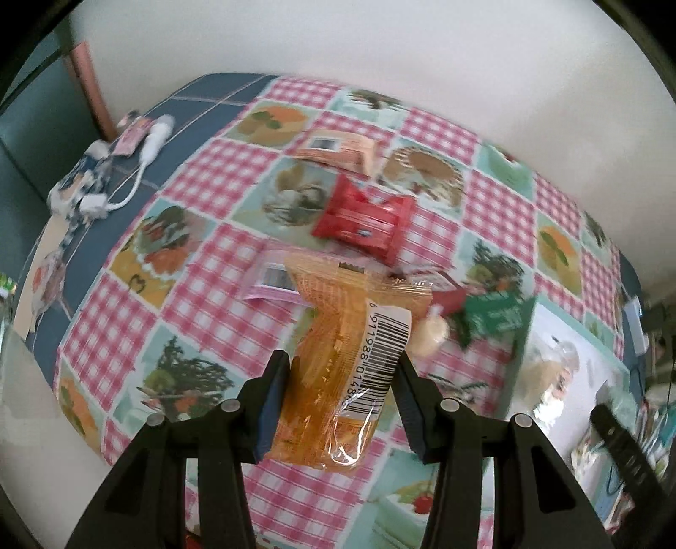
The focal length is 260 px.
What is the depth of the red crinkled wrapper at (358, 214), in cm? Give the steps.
Physical size ≈ 8.2 cm
Edges: (327, 202), (406, 234)
Size in pixels = √((406 − 327)² + (234 − 202)²) = 85 px
Depth = focal length × physical size / size in pixels = 260 × 8.2 / 85 = 25.1 cm
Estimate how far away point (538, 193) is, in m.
0.310
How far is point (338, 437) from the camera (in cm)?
9.2
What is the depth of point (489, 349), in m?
0.226
